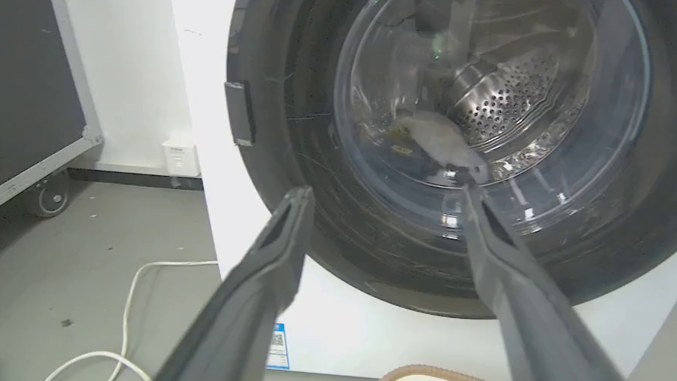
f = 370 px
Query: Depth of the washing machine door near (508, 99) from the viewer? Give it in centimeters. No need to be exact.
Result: Estimated at 38 cm.
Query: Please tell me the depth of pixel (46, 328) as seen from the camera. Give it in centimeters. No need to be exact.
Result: About 77 cm.
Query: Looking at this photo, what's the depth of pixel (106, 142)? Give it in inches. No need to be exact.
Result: 46 in.
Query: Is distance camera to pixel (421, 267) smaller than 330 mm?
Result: nope
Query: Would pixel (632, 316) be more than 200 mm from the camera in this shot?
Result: yep
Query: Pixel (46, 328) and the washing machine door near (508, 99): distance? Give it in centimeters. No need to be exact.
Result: Roughly 90 cm in a straight line.
